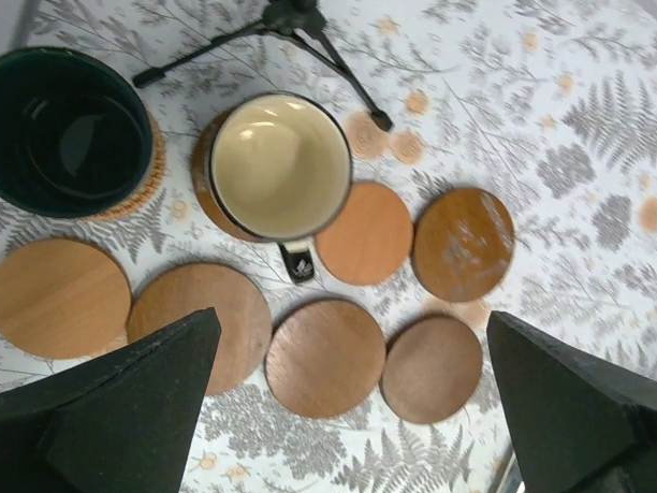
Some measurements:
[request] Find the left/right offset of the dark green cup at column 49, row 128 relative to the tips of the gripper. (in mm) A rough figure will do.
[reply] It's 204 mm left.
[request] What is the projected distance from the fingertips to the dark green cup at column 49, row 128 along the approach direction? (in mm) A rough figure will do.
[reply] About 184 mm, forward only.
